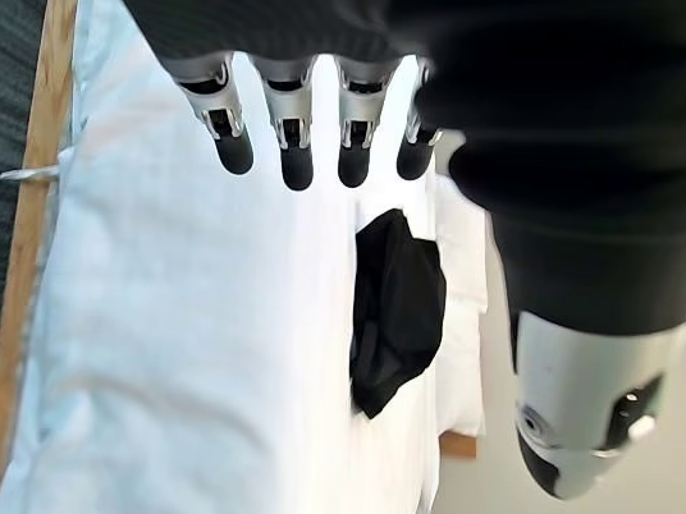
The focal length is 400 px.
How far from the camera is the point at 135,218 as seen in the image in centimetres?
34.3

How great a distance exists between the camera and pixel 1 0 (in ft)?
2.003

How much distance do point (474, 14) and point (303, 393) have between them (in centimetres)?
33.3

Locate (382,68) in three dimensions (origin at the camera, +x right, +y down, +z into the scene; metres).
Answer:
(0.011, -0.054, 0.116)

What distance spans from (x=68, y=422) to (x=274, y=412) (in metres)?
0.165

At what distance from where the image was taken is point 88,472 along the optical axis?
313mm

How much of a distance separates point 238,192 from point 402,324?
0.774 ft

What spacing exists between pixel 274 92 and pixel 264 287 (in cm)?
21.8

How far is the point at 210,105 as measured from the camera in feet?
0.425

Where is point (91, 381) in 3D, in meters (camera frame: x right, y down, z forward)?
(-0.201, 0.100, 0.325)

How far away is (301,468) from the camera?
0.335 metres

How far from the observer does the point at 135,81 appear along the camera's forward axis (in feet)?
1.180

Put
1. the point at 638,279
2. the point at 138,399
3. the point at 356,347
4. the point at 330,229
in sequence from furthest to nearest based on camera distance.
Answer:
1. the point at 356,347
2. the point at 330,229
3. the point at 138,399
4. the point at 638,279

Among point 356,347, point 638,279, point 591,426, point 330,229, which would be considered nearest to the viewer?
point 638,279

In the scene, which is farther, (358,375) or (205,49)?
(358,375)

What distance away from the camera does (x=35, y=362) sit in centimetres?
36.1

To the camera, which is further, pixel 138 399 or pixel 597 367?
pixel 138 399

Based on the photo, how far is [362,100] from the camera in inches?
5.45

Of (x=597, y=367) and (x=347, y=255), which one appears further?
(x=347, y=255)

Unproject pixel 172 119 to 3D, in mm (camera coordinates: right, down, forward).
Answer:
(-146, -118, 352)

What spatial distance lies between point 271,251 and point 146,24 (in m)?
0.267

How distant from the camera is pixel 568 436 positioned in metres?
0.084

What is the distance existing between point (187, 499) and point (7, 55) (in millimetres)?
701
